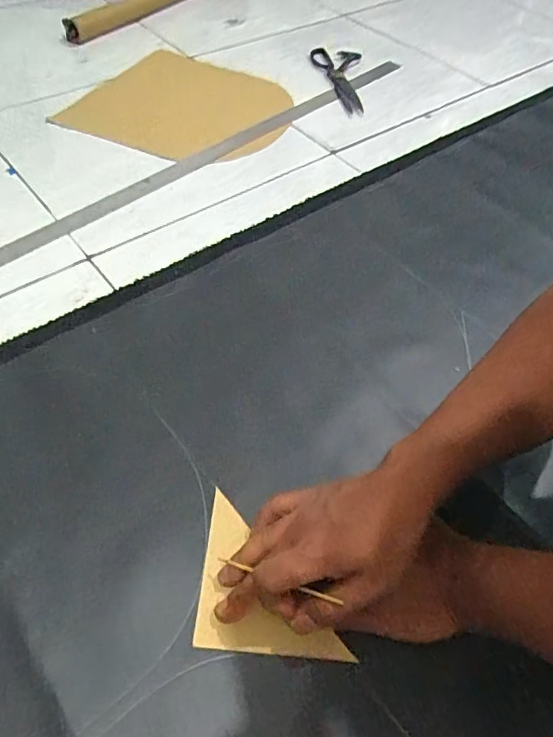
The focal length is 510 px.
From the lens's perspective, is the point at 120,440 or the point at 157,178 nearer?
the point at 120,440

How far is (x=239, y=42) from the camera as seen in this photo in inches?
40.30

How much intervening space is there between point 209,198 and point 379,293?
0.28 metres

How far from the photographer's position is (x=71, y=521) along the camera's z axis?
429 millimetres

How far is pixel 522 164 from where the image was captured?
76.8 cm

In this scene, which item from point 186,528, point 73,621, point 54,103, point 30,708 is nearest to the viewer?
point 30,708

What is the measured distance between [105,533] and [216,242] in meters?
0.36

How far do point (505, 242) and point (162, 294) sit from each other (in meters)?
0.44

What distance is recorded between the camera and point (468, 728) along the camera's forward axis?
353mm

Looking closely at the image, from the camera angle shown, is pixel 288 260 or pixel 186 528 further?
pixel 288 260

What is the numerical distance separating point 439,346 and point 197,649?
0.37 meters

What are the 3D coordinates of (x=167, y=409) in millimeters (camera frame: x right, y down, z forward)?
(-105, 40, 497)

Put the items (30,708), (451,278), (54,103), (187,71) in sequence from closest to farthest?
(30,708) < (451,278) < (54,103) < (187,71)

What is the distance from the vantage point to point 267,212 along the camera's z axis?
0.67 metres

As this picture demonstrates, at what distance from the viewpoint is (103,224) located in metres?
0.64

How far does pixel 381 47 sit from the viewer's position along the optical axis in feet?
3.30

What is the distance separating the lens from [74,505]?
0.44 m

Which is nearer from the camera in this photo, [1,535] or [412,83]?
[1,535]

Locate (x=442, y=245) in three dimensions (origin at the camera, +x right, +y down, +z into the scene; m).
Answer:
(0.216, -0.160, 0.646)

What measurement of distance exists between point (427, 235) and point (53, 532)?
21.20 inches

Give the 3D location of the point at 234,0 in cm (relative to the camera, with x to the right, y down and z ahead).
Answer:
(-10.7, -93.8, 126.5)

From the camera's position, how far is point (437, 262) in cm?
62.9

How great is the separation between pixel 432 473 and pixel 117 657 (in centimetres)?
26.3
